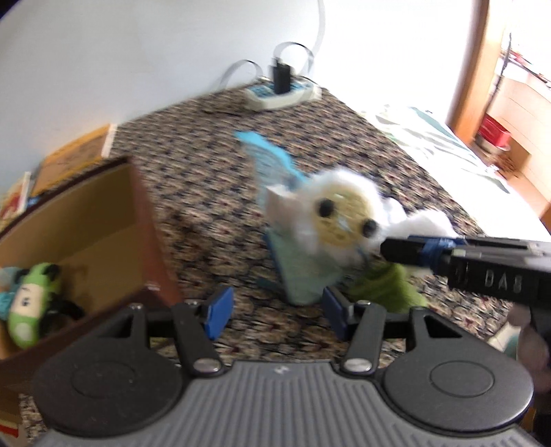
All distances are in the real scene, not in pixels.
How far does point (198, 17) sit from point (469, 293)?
78.6cm

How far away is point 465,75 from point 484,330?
135.9 centimetres

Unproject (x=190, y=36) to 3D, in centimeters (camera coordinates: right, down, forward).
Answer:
(-23.8, -49.0, 48.6)

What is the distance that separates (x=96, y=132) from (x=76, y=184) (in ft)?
1.367

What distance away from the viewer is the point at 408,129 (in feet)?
2.345

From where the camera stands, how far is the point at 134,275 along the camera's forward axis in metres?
0.286

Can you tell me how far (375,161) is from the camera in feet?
1.358

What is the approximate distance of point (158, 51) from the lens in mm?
476

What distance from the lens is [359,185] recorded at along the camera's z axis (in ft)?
0.828

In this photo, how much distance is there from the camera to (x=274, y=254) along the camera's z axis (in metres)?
0.292

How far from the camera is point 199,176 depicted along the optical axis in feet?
1.318

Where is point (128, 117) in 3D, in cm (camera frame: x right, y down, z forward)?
(-43.0, -30.9, 56.8)

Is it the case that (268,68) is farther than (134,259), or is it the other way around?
(268,68)

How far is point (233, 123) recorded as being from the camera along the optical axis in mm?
505

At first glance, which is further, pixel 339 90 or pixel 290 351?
pixel 339 90

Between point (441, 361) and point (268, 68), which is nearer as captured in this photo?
point (441, 361)

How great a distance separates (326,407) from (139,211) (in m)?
0.224
